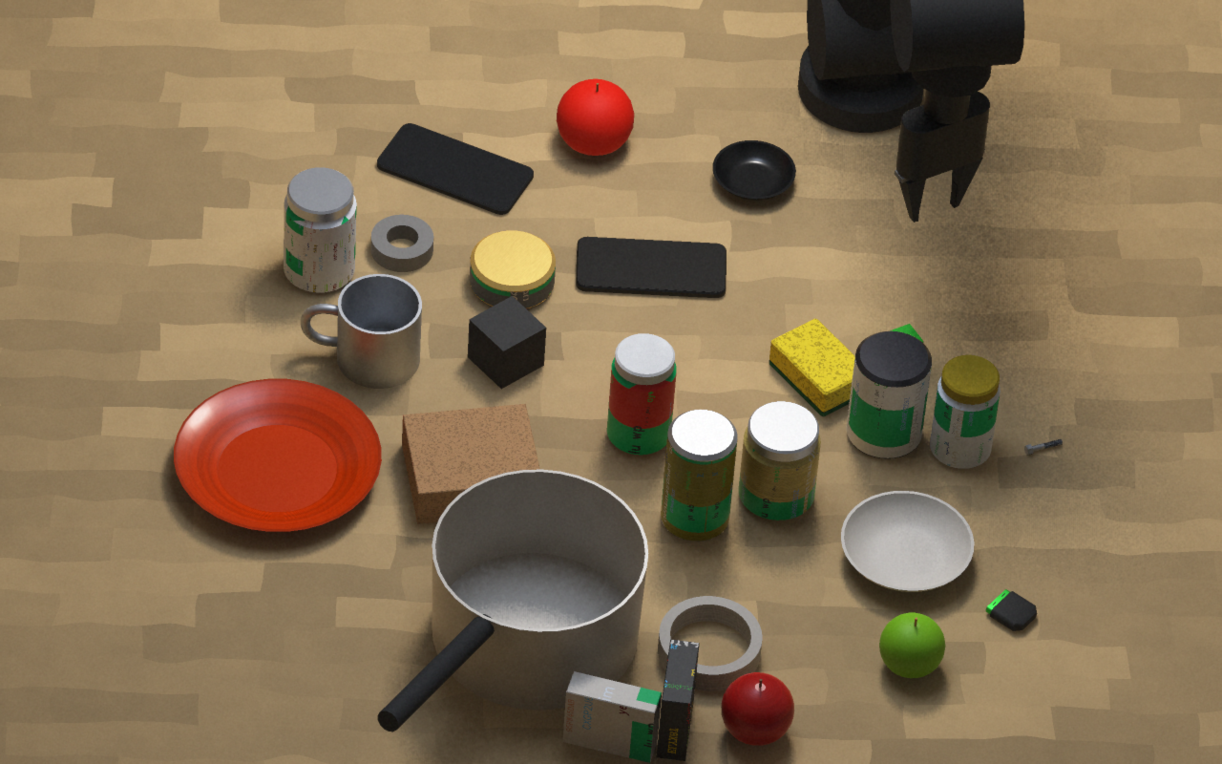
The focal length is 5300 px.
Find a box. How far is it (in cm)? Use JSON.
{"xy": [612, 716], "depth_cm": 483.5}
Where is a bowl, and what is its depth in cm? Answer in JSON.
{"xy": [907, 541], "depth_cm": 506.8}
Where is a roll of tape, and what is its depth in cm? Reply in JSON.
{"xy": [721, 615], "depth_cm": 498.2}
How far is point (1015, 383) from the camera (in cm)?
522.4
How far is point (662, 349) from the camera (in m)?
5.072
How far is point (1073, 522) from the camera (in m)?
5.100
